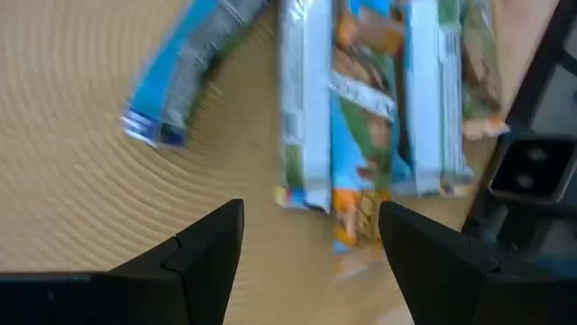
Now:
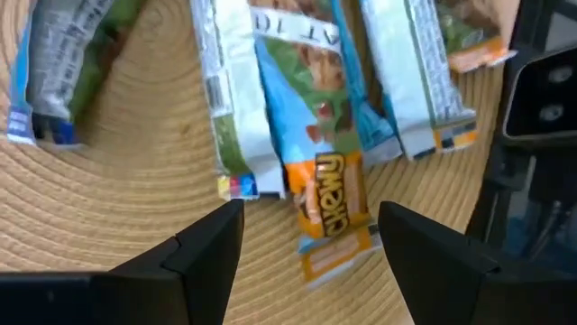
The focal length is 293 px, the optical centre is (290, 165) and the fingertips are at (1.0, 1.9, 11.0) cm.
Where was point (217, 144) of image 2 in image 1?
[285, 164]
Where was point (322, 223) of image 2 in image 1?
[356, 236]
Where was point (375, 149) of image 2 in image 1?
[396, 184]
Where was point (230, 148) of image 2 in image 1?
[295, 168]
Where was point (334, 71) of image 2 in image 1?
[386, 133]
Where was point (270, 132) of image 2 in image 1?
[329, 163]
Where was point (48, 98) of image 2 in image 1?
[170, 111]
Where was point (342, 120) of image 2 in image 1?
[383, 168]
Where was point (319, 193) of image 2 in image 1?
[358, 216]
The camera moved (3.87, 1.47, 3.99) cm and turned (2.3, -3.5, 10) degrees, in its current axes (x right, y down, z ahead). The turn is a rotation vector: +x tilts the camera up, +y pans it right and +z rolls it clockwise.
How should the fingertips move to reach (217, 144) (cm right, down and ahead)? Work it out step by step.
Match in image 1: (285, 164)
Lens distortion: small
Corrected for the turn = (285, 164) rotated by (-2.3, 3.5, -10) degrees = (304, 175)
Disparity in x = 304 - 217 = 87 px
Pixels from centre = 304 - 290 = 14 px
Depth = (focal length · move right - pixels from centre · move ahead) / disparity = (293 · 3.87 - 14 · 3.99) / 87 = (1133.91 - 55.86) / 87 = 1078.05 / 87 = 12.4 cm
Right of the camera = (x - centre x) · depth / focal length = (217 - 290) · 12.4 / 293 = -3.1 cm
Down from the camera = (y - centre y) · depth / focal length = (144 - 165) · 12.4 / 293 = -0.9 cm
Offset = (right, down, depth) - fingertips = (-3.1, -0.9, 12.4) - (1.0, 1.9, 11.0) = (-4.1, -2.8, 1.4) cm
Is that point where the fingertips would close? no
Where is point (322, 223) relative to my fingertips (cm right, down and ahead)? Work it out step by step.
Match in image 1: (356, 236)
Lens distortion: small
Corrected for the turn = (356, 236) rotated by (-2.3, 3.5, -10) degrees = (389, 235)
Disparity in x = 389 - 322 = 67 px
Pixels from centre = 389 - 290 = 99 px
Depth = (focal length · move right - pixels from centre · move ahead) / disparity = (293 · 3.87 - 99 · 3.99) / 67 = (1133.91 - 395.01) / 67 = 738.9 / 67 = 11.0 cm
Right of the camera = (x - centre x) · depth / focal length = (322 - 290) · 11.0 / 293 = 1.2 cm
Down from the camera = (y - centre y) · depth / focal length = (223 - 165) · 11.0 / 293 = 2.2 cm
Offset = (right, down, depth) - fingertips = (1.2, 2.2, 11.0) - (1.0, 1.9, 11.0) = (0.2, 0.3, 0.0) cm
Is that point where the fingertips would close? yes
